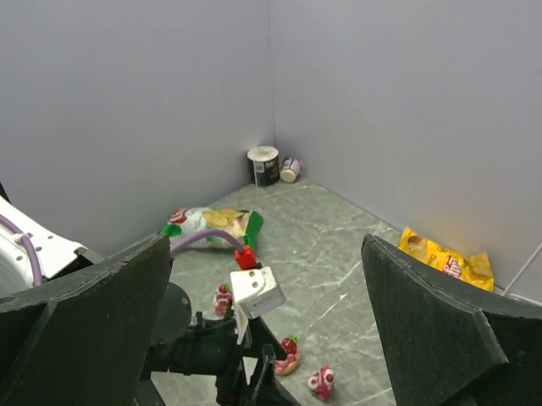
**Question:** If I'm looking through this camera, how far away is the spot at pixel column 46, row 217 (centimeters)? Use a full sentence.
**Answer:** In this image, the depth of the spot at pixel column 46, row 217 is roughly 76.8 cm.

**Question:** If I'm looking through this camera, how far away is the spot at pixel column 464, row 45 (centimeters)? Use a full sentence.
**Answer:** In this image, the depth of the spot at pixel column 464, row 45 is roughly 62.8 cm.

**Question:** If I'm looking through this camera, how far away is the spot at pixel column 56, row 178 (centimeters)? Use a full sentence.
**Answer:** In this image, the depth of the spot at pixel column 56, row 178 is roughly 74.5 cm.

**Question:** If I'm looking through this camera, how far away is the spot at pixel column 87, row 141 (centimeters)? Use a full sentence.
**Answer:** In this image, the depth of the spot at pixel column 87, row 141 is roughly 75.5 cm.

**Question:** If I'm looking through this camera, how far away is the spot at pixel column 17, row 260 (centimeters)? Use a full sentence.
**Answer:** In this image, the depth of the spot at pixel column 17, row 260 is roughly 33.0 cm.

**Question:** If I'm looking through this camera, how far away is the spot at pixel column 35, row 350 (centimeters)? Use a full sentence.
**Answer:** In this image, the depth of the spot at pixel column 35, row 350 is roughly 6.7 cm.

